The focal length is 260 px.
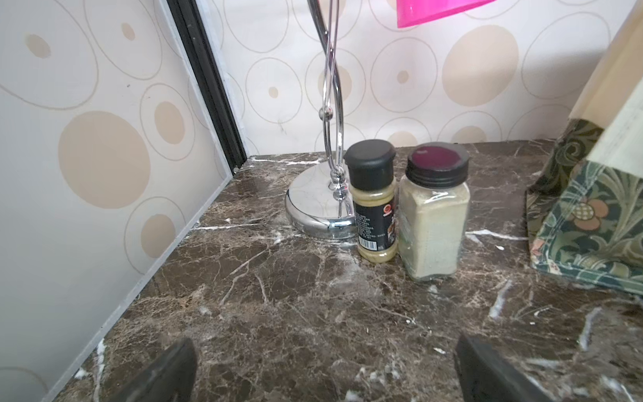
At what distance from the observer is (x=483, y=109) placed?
42.4 cm

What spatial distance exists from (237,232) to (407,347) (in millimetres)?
224

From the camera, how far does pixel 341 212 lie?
0.958 ft

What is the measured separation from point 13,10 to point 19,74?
0.05 metres

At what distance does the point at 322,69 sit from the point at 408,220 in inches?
12.62

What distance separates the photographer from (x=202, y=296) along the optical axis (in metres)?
0.26

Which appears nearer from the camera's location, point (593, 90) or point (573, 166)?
point (593, 90)

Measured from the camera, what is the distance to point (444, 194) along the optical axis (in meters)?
0.18

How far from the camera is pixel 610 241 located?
0.19 m

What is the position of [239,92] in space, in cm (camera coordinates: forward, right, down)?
(48.2, -14.9, -18.4)

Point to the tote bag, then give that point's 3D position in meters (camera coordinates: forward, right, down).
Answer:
[623, 212], at (0.177, 0.209, 0.007)

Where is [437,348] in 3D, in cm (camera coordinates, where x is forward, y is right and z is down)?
(18.8, 8.4, 10.0)

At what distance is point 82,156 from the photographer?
0.922 feet

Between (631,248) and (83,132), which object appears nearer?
(631,248)

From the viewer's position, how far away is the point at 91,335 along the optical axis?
282 millimetres

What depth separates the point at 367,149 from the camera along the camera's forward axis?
211mm

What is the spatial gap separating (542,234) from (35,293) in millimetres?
453

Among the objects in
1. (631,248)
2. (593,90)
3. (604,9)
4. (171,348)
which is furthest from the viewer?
(604,9)
